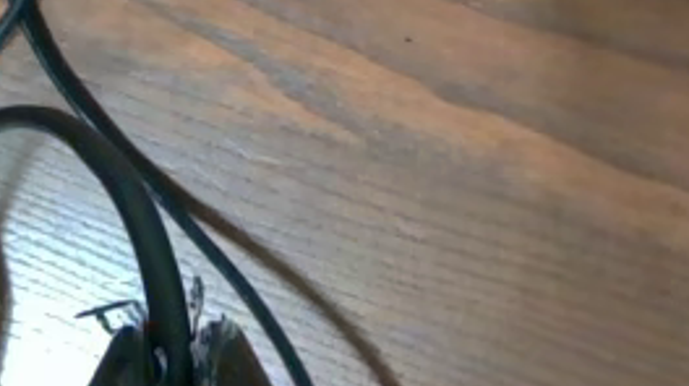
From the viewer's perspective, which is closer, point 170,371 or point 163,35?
point 170,371

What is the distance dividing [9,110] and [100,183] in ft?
0.12

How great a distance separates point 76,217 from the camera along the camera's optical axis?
250mm

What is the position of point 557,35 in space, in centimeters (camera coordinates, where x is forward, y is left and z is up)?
(24.1, -5.6, 4.3)

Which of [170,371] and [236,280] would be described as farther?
[236,280]

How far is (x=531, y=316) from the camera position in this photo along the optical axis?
25.1 centimetres

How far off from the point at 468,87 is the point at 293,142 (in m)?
0.05

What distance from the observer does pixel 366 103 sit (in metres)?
0.24

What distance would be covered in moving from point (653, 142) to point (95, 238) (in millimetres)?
157

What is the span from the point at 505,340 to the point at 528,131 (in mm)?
58

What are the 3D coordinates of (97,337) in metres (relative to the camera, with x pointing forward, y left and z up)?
(0.254, 0.075, -0.044)

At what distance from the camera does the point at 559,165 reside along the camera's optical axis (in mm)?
246

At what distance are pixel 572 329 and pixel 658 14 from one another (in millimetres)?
87

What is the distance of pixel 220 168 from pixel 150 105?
2.8 centimetres

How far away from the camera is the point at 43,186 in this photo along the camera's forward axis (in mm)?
248

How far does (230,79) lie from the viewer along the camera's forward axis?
24.4 cm

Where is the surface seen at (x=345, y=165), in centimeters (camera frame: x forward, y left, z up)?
(24.6, 0.1, 0.8)

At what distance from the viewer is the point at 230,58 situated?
0.24 m

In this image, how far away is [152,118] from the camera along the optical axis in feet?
0.81

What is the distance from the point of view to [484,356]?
25.3cm
